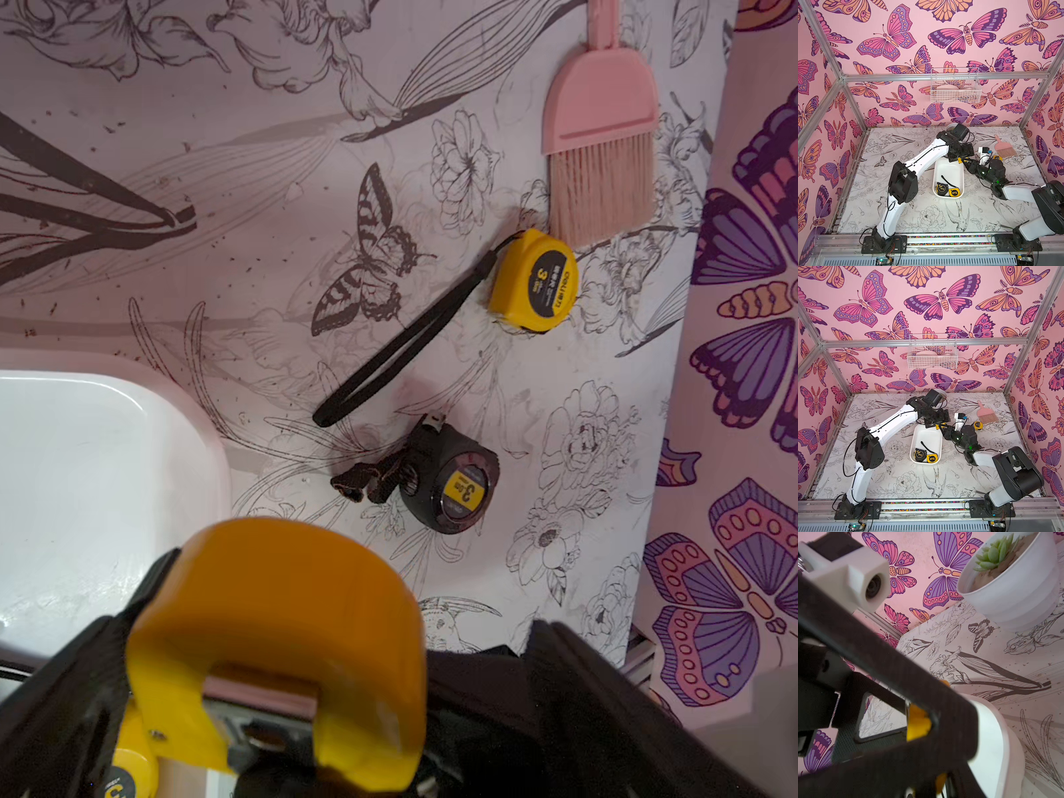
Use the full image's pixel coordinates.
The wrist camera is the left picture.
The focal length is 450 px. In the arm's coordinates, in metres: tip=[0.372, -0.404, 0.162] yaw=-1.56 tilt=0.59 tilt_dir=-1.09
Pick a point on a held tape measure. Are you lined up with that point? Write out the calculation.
Held tape measure: at (275, 622)
Spot straight below the gripper: (183, 444)
Offset right in the image ≈ -0.018 m (as if seen from straight overhead; perspective puts the point's pixel right of the landing spot)
Offset up in the image ≈ 0.020 m (as if seen from straight overhead; perspective puts the point's pixel below the landing spot)
Image right, in the arm's axes = (cos(yaw), sin(yaw)) = (cos(-1.56), sin(-1.56)) = (0.011, -1.000)
Image up, in the arm's axes = (-sin(yaw), cos(yaw)) = (1.000, 0.011)
Move = offset right × image right + offset up × image up = -0.018 × (0.011, -1.000) + 0.020 × (1.000, 0.011) = (0.020, 0.018) m
New position = tip + move = (0.372, -0.404) + (0.020, 0.018) = (0.392, -0.386) m
Length of the move = √(0.020² + 0.018²) = 0.027 m
Lined up (within 0.02 m)? 0.027 ≥ 0.02, so no
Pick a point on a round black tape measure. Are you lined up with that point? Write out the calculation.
Round black tape measure: at (452, 482)
Spot straight below the gripper: (183, 444)
Offset right in the image ≈ 0.141 m
Offset up in the image ≈ -0.035 m
Image right, in the arm's axes = (cos(yaw), sin(yaw)) = (cos(-1.56), sin(-1.56)) = (0.011, -1.000)
Image up, in the arm's axes = (-sin(yaw), cos(yaw)) = (1.000, 0.011)
Move = offset right × image right + offset up × image up = 0.141 × (0.011, -1.000) + (-0.035) × (1.000, 0.011) = (-0.033, -0.141) m
New position = tip + move = (0.372, -0.404) + (-0.033, -0.141) = (0.339, -0.545) m
Length of the move = √((-0.033)² + (-0.141)²) = 0.145 m
Lined up (within 0.02 m)? 0.145 ≥ 0.02, so no
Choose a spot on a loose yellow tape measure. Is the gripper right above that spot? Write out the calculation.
Loose yellow tape measure: at (536, 278)
Spot straight below the gripper: (183, 444)
Offset right in the image ≈ 0.209 m
Offset up in the image ≈ 0.074 m
Image right, in the arm's axes = (cos(yaw), sin(yaw)) = (cos(-1.56), sin(-1.56)) = (0.011, -1.000)
Image up, in the arm's axes = (-sin(yaw), cos(yaw)) = (1.000, 0.011)
Move = offset right × image right + offset up × image up = 0.209 × (0.011, -1.000) + 0.074 × (1.000, 0.011) = (0.076, -0.208) m
New position = tip + move = (0.372, -0.404) + (0.076, -0.208) = (0.448, -0.612) m
Length of the move = √(0.076² + (-0.208)²) = 0.221 m
Lined up (within 0.02 m)? 0.221 ≥ 0.02, so no
